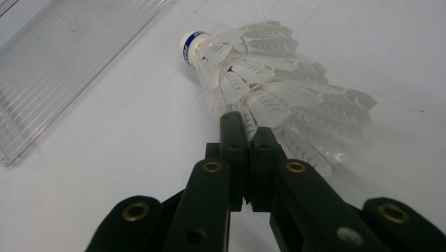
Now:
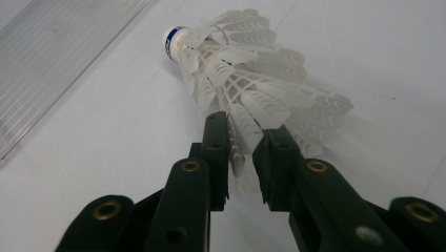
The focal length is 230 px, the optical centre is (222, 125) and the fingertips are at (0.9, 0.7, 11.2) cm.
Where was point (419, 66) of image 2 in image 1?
out of view
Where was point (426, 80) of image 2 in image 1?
out of view
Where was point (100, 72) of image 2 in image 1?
[116, 74]
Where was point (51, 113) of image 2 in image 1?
[66, 113]
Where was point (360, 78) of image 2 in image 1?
[384, 87]
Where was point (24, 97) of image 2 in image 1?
[41, 95]
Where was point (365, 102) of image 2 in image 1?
[390, 114]
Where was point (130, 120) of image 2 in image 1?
[145, 122]
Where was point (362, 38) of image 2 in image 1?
[386, 45]
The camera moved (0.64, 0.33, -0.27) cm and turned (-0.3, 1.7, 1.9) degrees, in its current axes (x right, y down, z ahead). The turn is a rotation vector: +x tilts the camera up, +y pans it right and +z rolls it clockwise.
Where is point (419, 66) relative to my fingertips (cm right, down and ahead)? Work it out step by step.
Same point in image 1: out of view, so can't triangulate
Depth by eye ≈ 13.2 cm
Right of the camera = (x − centre x) × depth ÷ focal length = (419 − 222) × 13.2 ÷ 230 = 11.3 cm
Down from the camera = (y − centre y) × depth ÷ focal length = (66 − 125) × 13.2 ÷ 230 = -3.4 cm
Offset = (right, down, depth) − fingertips = (11.3, -3.4, 13.2) − (0.9, 0.7, 11.2) = (10.4, -4.1, 2.0) cm
Between the fingers? no
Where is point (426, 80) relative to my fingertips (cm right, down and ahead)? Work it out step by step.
Same point in image 1: out of view, so can't triangulate
Depth by eye ≈ 12.9 cm
Right of the camera ≈ 11.6 cm
Down from the camera ≈ -2.6 cm
Offset = (right, down, depth) − fingertips = (11.6, -2.6, 12.9) − (0.9, 0.7, 11.2) = (10.7, -3.3, 1.7) cm
Between the fingers? no
